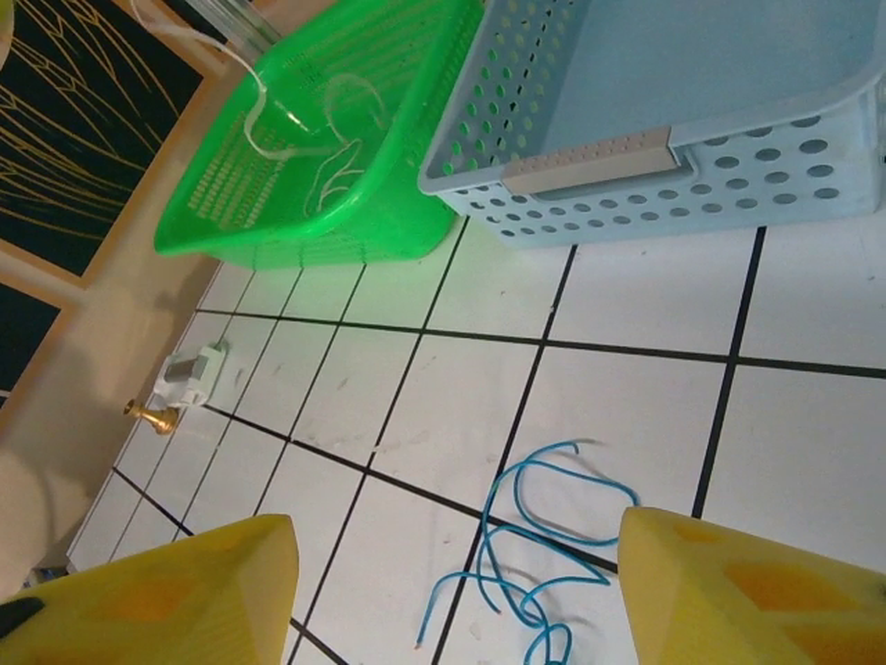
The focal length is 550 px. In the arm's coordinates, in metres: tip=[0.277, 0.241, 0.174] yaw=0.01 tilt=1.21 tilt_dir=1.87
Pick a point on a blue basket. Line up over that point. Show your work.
Blue basket: at (604, 118)
Where the gripper would land: (728, 646)
Error right in the picture ≈ 0.021 m (measured parallel to the ground, though from here the point appears left of the landing spot)
Error up in the picture ≈ 0.298 m
Picture right, in the arm's axes = (cos(yaw), sin(yaw)) = (cos(0.01), sin(0.01)) = (1.000, 0.010)
Picture up, in the arm's axes = (-sin(yaw), cos(yaw)) = (-0.010, 1.000)
Move = error right * picture right + error up * picture up = 0.021 * (1.000, 0.010) + 0.298 * (-0.010, 1.000) = (0.018, 0.298) m
New position = tip + move = (0.277, 0.241) + (0.018, 0.298) = (0.295, 0.539) m
Distance to move = sqrt(0.018^2 + 0.298^2) = 0.299 m
Lined up to begin with (within 0.02 m)? 0.299 >= 0.02, so no
